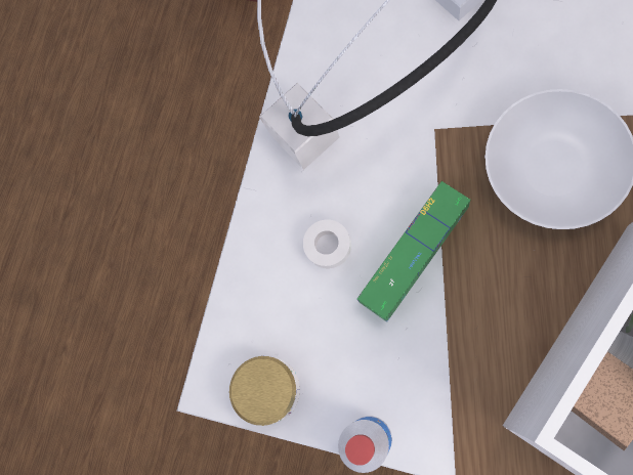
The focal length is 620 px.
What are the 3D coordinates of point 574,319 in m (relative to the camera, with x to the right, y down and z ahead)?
(0.307, 0.098, 0.721)

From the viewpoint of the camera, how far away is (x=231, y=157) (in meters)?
1.817

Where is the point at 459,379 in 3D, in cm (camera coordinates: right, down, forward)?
(17.9, 17.8, 76.3)

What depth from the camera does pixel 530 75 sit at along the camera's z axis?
0.841 m

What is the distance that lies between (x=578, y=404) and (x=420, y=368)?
0.200 metres

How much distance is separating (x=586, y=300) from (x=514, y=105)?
26.2 centimetres

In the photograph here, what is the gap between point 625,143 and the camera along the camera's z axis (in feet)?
2.504

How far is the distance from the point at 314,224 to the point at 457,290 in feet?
0.670

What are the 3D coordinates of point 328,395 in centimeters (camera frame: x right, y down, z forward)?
(1.5, 20.2, 78.6)

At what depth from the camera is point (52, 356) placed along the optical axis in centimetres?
176.5

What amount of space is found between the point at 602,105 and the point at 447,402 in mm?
423

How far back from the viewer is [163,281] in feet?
5.786

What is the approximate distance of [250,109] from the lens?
1843 mm

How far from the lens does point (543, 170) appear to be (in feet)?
2.631

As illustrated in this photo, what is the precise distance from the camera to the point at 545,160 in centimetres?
80.4

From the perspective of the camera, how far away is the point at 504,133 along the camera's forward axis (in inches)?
31.58
